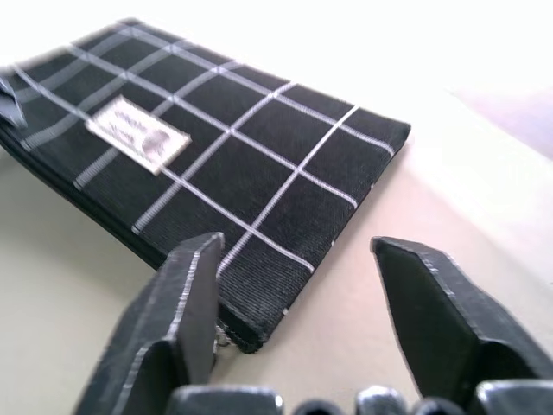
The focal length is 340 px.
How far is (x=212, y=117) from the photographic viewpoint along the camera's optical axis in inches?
7.58

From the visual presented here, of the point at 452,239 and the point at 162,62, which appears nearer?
the point at 452,239

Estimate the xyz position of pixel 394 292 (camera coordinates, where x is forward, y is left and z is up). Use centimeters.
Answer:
(8.6, -3.1, -2.2)

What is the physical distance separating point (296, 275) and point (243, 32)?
0.21 m

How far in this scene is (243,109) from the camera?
19.6 cm

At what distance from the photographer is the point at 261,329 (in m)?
0.13

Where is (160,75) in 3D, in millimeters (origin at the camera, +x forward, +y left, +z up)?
(217, 71, 84)

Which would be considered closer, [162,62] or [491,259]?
[491,259]

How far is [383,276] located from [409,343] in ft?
0.07

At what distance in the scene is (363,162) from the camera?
17.3cm

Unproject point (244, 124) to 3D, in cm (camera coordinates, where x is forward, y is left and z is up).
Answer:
(18.9, 1.5, 4.6)

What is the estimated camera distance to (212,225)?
154 mm

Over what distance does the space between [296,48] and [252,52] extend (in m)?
0.03

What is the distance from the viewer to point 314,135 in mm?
183

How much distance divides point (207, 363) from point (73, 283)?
12.9cm

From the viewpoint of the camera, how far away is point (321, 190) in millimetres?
164

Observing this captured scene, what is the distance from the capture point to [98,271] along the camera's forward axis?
0.17m

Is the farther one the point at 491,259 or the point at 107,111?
the point at 107,111

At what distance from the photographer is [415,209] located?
161mm

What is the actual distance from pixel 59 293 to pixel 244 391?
0.15 meters

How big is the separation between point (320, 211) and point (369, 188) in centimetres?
2.9
